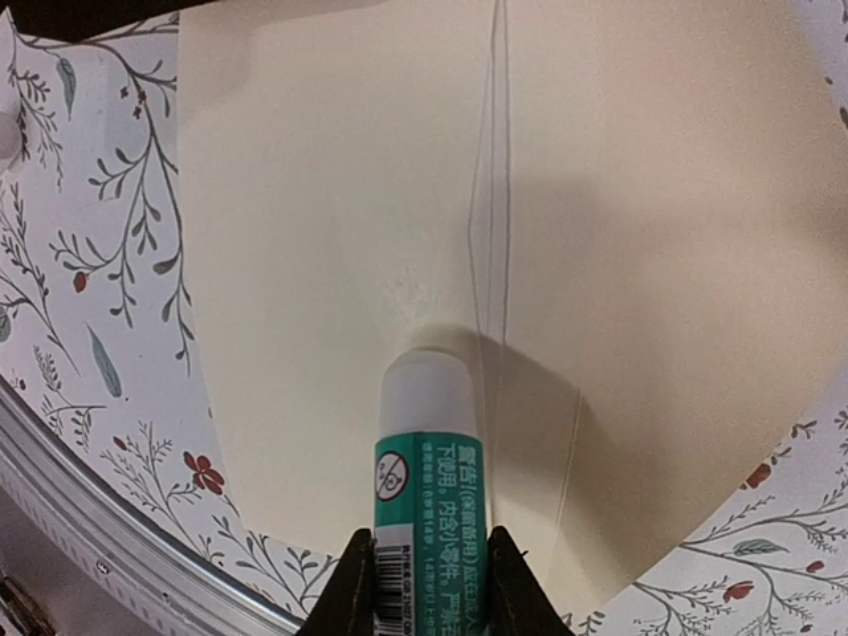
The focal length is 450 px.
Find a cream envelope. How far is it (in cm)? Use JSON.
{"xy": [676, 290], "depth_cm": 9.1}
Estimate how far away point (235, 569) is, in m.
0.163
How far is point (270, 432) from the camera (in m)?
0.129
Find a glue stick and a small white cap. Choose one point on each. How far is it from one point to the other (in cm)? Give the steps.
Glue stick: pixel (428, 476), depth ≈ 8.2 cm
Small white cap: pixel (428, 384), depth ≈ 9.4 cm
Difference across the image ≈ 1.6 cm
Depth difference = 9.4 - 8.2 = 1.2 cm
Straight-line distance = √(difference across the image² + depth difference²) = √(1.6² + 1.2²) = 2.0 cm
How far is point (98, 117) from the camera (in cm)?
11.3
